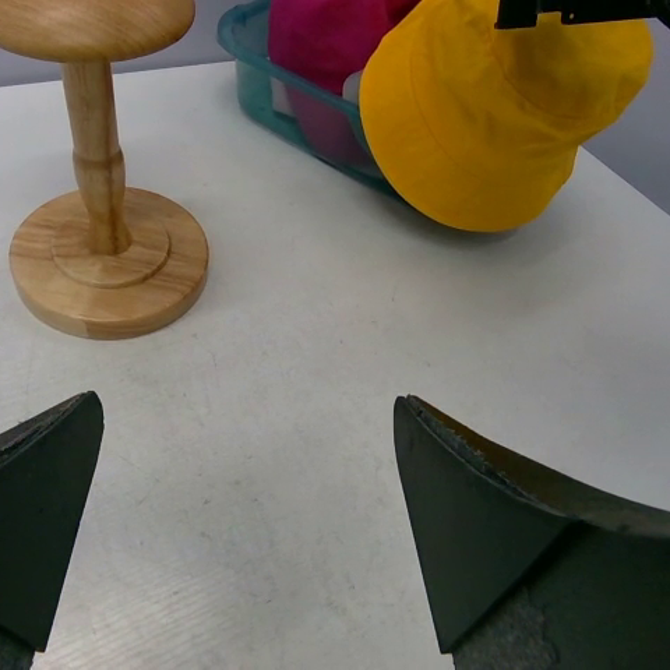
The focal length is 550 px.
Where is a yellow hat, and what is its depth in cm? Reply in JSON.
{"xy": [480, 112], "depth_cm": 41.9}
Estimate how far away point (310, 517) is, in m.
0.351
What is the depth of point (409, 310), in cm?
47.2
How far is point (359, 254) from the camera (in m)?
0.506
